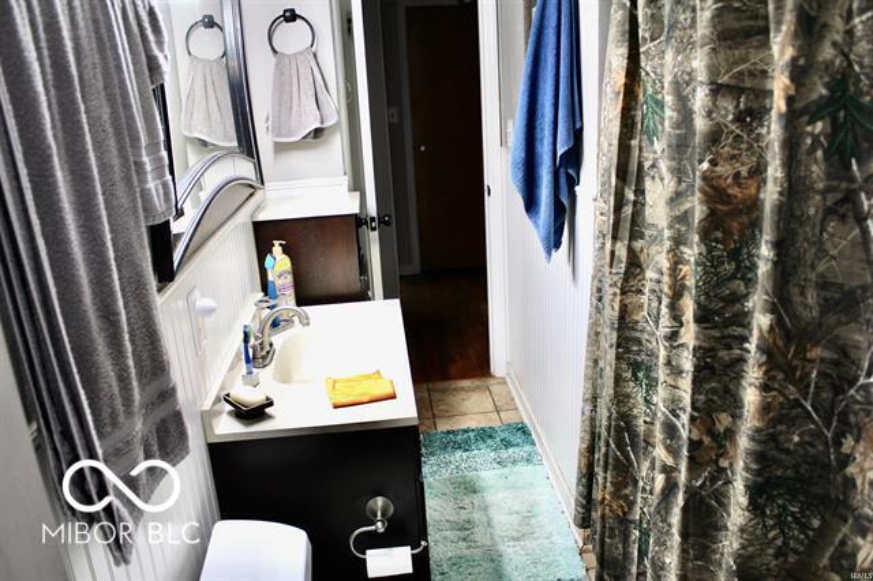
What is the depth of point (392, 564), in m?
1.52
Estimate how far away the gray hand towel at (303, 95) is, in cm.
244.7
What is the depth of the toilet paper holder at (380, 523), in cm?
154.3
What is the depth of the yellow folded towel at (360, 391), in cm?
157.7
